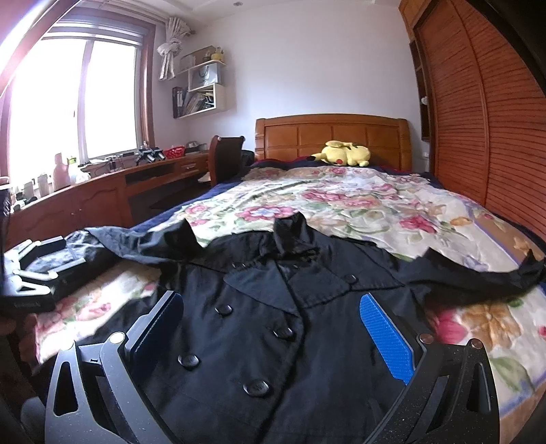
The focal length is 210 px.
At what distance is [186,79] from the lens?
1.655m

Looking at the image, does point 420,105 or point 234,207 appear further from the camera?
point 420,105

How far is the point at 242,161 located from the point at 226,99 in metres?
0.801

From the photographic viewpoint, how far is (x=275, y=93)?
1663mm

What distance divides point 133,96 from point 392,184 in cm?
222.6

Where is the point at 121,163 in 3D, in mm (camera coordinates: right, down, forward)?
(-1144, -537, 1254)

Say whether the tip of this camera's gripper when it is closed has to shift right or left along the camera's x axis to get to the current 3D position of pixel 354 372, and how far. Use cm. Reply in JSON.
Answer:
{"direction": "right", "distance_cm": 8.6}

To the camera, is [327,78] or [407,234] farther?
[327,78]

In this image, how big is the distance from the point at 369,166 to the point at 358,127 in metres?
0.394

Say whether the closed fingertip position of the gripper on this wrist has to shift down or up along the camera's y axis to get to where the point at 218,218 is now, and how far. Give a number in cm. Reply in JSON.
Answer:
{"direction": "up", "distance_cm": 8.7}

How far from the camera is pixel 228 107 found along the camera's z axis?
6.031 ft

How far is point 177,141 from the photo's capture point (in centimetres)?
191.3

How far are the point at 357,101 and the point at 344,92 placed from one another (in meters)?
0.140

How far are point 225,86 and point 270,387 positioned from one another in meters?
2.337

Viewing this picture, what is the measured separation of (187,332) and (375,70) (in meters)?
2.174

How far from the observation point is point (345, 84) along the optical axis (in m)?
1.447

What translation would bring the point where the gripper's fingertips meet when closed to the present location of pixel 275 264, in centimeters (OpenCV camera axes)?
(0.8, 2.3, 26.8)

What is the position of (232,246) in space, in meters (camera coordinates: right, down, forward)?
(-0.082, 0.028, 0.448)

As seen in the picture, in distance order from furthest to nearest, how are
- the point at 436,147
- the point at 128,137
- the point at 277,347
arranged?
the point at 128,137 > the point at 436,147 > the point at 277,347

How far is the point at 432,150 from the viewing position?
3.665 feet

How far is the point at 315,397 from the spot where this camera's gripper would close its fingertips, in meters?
0.124

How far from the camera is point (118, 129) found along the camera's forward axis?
4.288 ft

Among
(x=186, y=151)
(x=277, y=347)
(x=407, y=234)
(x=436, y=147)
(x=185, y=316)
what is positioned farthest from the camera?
(x=186, y=151)

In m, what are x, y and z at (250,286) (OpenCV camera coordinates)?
(-0.034, 0.089, 0.342)

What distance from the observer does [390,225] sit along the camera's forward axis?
0.544m

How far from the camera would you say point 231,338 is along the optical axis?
0.776 feet
